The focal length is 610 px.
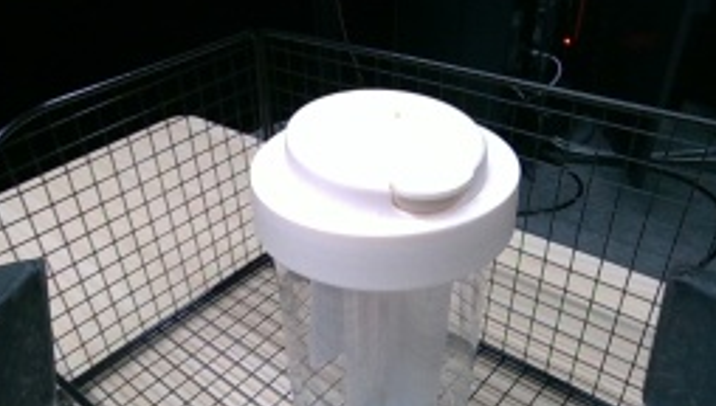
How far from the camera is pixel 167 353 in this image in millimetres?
365

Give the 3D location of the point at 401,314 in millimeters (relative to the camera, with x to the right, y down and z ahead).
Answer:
(13, 34, 187)

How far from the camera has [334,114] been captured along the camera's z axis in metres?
0.207

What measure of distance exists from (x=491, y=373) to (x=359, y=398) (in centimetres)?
16.3

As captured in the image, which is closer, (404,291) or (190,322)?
(404,291)

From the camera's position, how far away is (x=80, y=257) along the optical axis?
453 mm

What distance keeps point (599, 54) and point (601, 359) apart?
1628 millimetres

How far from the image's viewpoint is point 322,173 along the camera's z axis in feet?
0.573

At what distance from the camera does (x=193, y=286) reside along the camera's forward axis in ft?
1.391

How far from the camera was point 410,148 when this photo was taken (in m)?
0.184

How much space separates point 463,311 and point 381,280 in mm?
41

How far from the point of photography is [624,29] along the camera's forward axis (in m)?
1.675

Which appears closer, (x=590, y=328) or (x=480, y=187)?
(x=480, y=187)

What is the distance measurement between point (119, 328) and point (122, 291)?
0.039m

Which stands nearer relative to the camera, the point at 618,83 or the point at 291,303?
the point at 291,303

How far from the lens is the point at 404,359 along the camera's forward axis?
0.198 m

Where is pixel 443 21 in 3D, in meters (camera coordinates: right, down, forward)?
(0.213, -0.460, 1.616)

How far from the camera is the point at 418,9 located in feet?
5.322

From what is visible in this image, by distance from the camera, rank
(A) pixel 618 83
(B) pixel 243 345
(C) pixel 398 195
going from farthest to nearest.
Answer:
(A) pixel 618 83
(B) pixel 243 345
(C) pixel 398 195

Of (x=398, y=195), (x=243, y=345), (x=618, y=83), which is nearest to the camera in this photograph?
(x=398, y=195)

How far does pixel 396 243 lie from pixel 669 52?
5.065ft

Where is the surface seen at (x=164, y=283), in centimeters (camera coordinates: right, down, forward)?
(-13.9, 5.8, 42.6)
